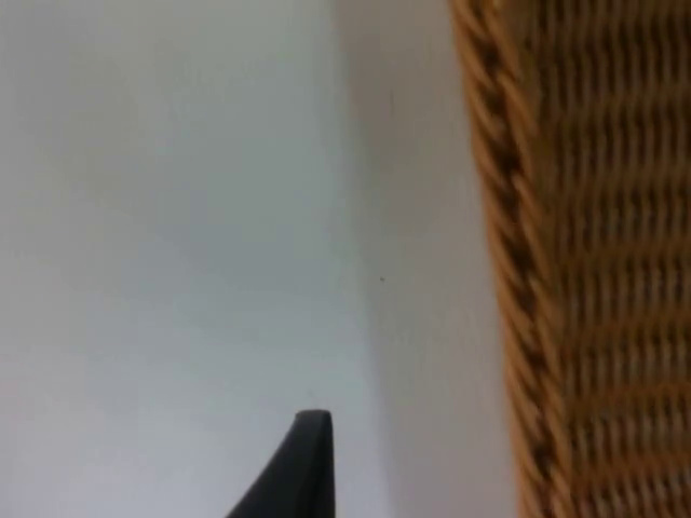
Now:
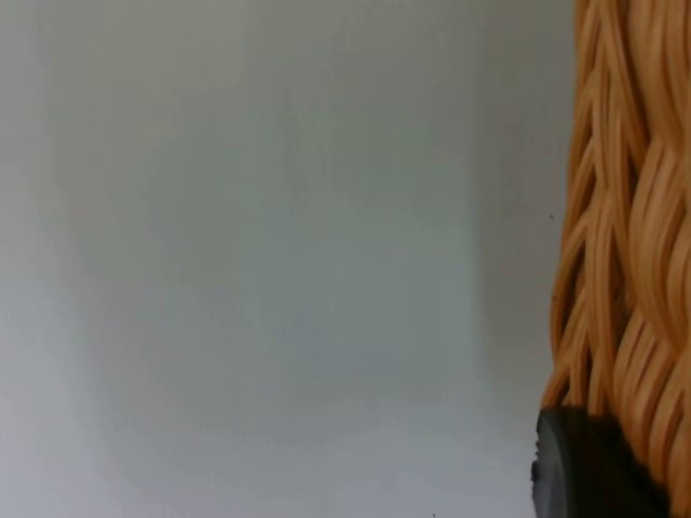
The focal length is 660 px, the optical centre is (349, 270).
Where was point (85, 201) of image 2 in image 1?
out of view
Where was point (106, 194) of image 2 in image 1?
out of view
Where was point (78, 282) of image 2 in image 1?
out of view
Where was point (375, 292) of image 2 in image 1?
out of view
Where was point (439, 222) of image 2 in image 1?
out of view
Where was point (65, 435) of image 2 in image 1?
out of view
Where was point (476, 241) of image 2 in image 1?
out of view
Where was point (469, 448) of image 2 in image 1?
out of view
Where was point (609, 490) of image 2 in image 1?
on the gripper
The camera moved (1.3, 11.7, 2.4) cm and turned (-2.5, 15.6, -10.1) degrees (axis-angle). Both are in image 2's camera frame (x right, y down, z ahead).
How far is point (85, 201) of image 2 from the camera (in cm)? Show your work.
In image 1: out of view, so can't triangulate
Depth by eye ≈ 22.1 cm
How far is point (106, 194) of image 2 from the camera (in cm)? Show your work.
In image 1: out of view, so can't triangulate
Depth by eye ≈ 22.3 cm
